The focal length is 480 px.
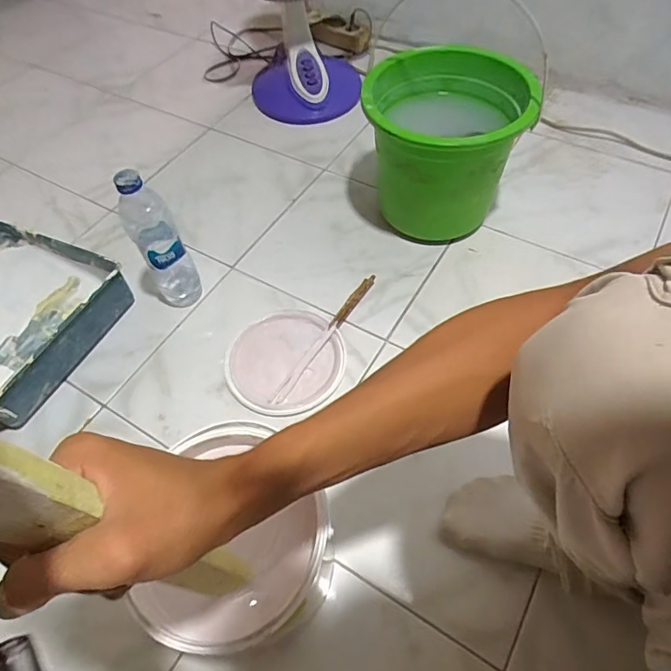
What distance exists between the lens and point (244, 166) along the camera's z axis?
0.95m

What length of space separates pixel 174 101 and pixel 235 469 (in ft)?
3.62

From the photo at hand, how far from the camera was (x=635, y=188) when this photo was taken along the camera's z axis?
911mm

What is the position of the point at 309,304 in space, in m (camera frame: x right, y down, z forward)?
(-0.043, -0.051, 0.786)

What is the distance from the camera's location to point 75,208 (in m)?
0.95

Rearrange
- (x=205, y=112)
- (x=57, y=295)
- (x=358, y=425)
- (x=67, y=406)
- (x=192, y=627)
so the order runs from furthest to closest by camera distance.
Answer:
(x=205, y=112), (x=57, y=295), (x=67, y=406), (x=192, y=627), (x=358, y=425)

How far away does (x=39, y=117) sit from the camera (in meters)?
1.15

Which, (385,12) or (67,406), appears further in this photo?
(385,12)

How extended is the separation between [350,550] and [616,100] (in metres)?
1.12

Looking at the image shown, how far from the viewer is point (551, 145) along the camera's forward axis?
99.4 centimetres

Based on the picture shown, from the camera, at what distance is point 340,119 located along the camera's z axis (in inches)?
41.96

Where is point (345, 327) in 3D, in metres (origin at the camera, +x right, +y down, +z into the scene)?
(0.016, -0.012, 0.745)

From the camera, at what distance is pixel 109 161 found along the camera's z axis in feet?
3.29

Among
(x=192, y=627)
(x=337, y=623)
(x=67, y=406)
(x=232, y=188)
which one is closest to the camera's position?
(x=192, y=627)

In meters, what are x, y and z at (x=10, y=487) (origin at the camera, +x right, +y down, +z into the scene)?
(-0.117, 0.054, 0.172)

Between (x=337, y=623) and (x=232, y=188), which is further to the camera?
(x=232, y=188)

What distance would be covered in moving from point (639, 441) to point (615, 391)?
2.0 cm

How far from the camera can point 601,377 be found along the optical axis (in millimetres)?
190

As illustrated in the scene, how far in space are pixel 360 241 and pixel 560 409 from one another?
68.9 cm

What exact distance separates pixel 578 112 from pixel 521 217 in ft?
1.25

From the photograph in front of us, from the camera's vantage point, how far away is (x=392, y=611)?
53.8 cm

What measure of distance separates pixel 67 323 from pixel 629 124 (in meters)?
1.13

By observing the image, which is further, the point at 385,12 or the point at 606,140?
the point at 385,12
